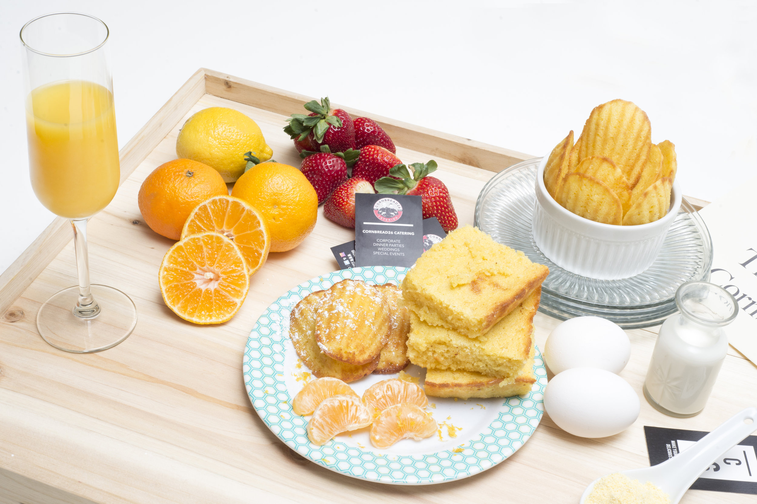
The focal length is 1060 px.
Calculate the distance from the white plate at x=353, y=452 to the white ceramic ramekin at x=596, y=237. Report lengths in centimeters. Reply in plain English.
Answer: The white ceramic ramekin at x=596, y=237 lies at a distance from the white plate at x=353, y=452 of about 23.4 cm.
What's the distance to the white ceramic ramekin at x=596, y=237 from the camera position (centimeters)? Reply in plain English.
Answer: From where the picture was taken, the white ceramic ramekin at x=596, y=237 is about 74.8 cm away.
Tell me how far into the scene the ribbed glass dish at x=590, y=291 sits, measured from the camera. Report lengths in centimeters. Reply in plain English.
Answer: Looking through the camera, the ribbed glass dish at x=590, y=291 is about 77.2 cm away.
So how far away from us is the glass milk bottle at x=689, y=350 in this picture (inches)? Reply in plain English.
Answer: Relative to the camera, the glass milk bottle at x=689, y=350 sits at a depth of 26.6 in.
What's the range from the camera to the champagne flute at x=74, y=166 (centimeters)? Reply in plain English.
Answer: The estimated depth of the champagne flute at x=74, y=166 from the camera is 66.4 cm.
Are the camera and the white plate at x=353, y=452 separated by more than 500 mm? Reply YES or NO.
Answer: YES
